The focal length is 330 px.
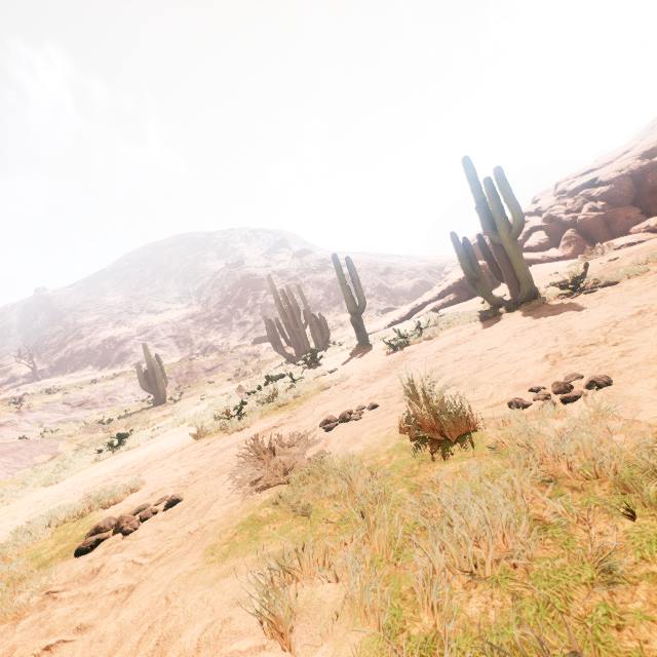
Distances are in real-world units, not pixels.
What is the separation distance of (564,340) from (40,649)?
4877 mm

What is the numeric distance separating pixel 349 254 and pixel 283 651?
7894cm

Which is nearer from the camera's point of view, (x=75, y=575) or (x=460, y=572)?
(x=460, y=572)

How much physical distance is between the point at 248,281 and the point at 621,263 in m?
57.3

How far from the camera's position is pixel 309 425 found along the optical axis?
412cm

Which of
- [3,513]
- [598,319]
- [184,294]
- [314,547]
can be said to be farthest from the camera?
[184,294]

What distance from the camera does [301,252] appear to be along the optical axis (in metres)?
68.6

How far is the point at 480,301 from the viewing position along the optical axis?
12336mm

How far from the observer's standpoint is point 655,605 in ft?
2.93

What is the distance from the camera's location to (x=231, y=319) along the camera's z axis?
54344mm

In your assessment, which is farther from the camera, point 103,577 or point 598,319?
point 598,319

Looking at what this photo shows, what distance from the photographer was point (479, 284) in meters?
8.16

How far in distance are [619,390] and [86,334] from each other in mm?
73717

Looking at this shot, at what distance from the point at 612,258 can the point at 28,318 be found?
98739mm

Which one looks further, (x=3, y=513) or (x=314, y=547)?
(x=3, y=513)

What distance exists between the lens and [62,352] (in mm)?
56750

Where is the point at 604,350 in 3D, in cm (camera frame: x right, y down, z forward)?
(244, 20, 291)

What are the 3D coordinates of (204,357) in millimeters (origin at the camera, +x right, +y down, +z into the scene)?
(-13439, 3178, 35688)

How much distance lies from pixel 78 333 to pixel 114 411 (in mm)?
49188

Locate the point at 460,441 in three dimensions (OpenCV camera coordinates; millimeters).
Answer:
(892, 767, 2221)

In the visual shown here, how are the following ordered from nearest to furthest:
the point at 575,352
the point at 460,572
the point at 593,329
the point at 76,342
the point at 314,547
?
the point at 460,572 → the point at 314,547 → the point at 575,352 → the point at 593,329 → the point at 76,342

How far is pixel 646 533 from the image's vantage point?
42.9 inches

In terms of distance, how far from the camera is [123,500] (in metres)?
3.93
